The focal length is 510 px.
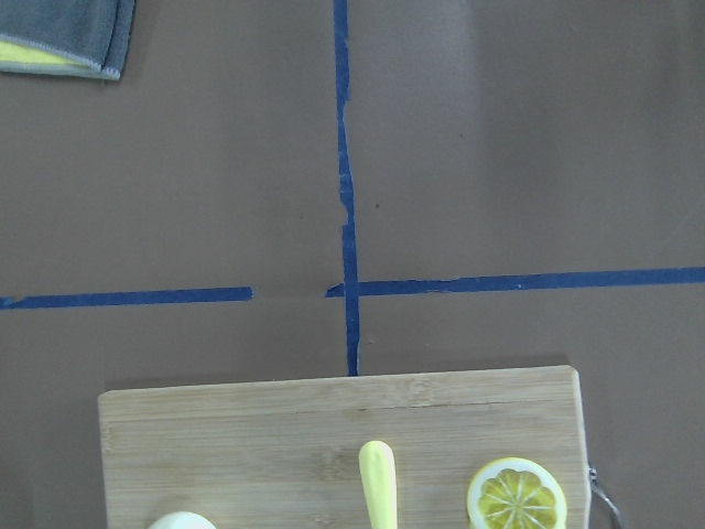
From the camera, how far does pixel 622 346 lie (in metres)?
0.332

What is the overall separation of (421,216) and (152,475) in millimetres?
264

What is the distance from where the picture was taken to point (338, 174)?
1.183 feet

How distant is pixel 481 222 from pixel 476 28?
0.133 meters

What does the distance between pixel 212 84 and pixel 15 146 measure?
16.8 cm

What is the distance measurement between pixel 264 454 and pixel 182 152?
22.5 cm

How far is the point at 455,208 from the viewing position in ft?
1.143

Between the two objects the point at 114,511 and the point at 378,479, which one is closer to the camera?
the point at 378,479

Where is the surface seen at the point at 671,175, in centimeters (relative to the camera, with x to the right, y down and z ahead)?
(20.5, -5.6, 32.8)

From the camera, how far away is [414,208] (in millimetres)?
352

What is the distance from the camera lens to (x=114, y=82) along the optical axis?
38.7 centimetres

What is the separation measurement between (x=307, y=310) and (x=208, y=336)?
7.7 cm

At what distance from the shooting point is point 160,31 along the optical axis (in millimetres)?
382

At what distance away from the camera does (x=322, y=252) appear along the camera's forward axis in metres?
0.362

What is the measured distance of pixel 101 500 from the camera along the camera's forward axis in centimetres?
38.5

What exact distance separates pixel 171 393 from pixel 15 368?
0.141 metres

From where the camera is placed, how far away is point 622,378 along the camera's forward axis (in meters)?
0.331

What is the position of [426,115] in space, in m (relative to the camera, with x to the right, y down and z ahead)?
(0.050, -0.102, 0.352)

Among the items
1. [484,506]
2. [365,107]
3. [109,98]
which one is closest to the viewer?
[484,506]

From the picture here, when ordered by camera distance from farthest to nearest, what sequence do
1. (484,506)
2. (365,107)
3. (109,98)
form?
(109,98)
(365,107)
(484,506)

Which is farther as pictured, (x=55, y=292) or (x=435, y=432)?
(x=55, y=292)

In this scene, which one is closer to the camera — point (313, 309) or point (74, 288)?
point (313, 309)

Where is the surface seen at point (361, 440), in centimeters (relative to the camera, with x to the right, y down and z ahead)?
(0.5, 11.8, 33.9)
